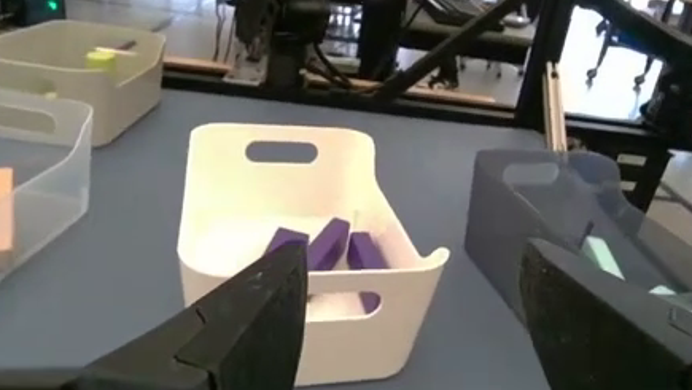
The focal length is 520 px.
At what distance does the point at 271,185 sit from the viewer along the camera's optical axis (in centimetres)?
42.3

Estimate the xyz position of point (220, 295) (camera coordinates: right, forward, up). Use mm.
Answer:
(-19, 79, -15)

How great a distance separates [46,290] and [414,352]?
23.2 cm

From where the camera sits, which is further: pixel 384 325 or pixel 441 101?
pixel 441 101

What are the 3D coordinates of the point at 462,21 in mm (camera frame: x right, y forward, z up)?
(257, 1120, 384)

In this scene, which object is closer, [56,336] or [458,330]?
[56,336]

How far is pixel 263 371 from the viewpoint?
0.077m

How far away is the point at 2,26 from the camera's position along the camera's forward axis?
3860mm

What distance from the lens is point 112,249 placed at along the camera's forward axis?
0.375 m

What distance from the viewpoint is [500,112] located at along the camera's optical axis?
75.8 centimetres

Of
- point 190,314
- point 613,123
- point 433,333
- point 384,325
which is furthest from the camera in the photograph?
point 613,123

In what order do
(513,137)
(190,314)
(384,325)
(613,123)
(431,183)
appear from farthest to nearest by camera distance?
(613,123)
(513,137)
(431,183)
(384,325)
(190,314)

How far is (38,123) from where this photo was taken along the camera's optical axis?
0.407 meters

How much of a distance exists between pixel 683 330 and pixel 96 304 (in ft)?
1.081

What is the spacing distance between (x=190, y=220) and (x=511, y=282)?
0.223 m

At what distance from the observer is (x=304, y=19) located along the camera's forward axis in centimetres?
68.4

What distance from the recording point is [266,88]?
71.4 centimetres

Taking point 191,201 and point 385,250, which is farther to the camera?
point 385,250

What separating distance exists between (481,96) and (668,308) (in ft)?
2.599

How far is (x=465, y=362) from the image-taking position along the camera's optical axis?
0.318m

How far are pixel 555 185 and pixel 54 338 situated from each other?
0.393 meters

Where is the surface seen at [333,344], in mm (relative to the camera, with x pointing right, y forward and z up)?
(-6, 272, -78)
